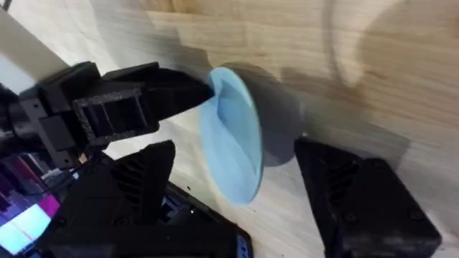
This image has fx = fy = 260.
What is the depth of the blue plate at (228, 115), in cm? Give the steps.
Real span ≈ 10.8 cm
Edge pixels: (218, 68), (244, 203)
Apparent span = √((244 − 218)² + (203 − 68)²) = 137 px
Distance from the camera = focal length × real span ÷ apparent span = 260 × 10.8 ÷ 137 = 20.5 cm
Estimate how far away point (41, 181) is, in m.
1.608
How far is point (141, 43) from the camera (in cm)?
28.3
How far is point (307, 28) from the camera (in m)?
0.157
